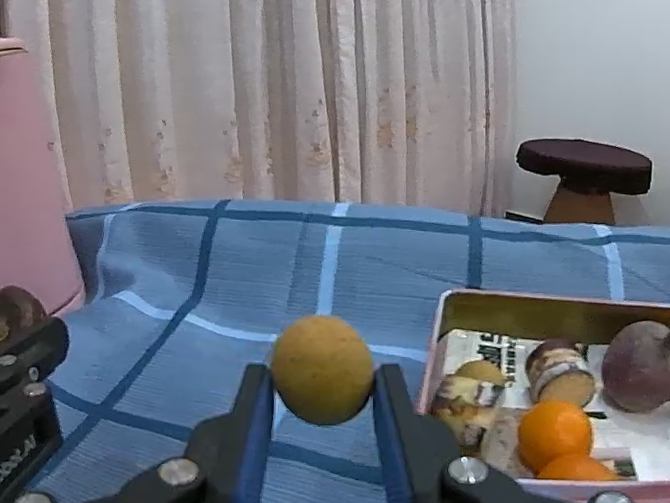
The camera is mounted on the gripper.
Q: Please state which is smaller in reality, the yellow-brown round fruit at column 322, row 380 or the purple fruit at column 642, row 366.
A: the yellow-brown round fruit
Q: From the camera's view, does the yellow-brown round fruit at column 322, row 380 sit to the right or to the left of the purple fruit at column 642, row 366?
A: left
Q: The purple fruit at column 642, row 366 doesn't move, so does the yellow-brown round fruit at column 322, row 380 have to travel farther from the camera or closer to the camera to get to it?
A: farther
